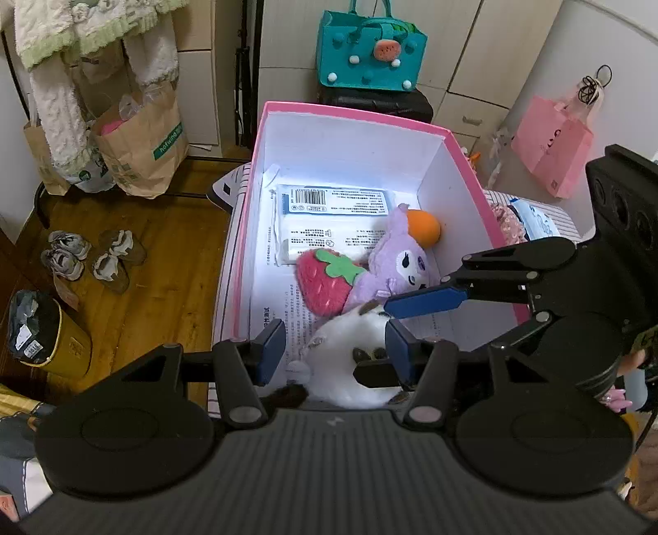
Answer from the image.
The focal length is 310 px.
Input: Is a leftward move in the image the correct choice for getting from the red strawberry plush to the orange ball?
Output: no
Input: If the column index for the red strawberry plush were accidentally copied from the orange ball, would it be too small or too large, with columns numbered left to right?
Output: too large
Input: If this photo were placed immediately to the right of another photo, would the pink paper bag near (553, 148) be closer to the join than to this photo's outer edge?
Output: no
